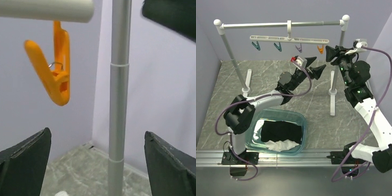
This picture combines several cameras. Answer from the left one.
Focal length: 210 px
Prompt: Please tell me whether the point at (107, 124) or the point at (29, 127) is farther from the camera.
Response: point at (107, 124)

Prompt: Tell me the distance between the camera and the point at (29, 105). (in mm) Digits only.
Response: 555

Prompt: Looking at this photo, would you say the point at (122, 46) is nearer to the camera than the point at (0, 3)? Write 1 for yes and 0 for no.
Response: 0

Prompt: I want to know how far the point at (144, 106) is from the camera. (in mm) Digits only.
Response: 646

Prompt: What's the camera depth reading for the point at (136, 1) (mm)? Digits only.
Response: 588

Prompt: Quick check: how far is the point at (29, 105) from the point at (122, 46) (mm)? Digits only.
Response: 398

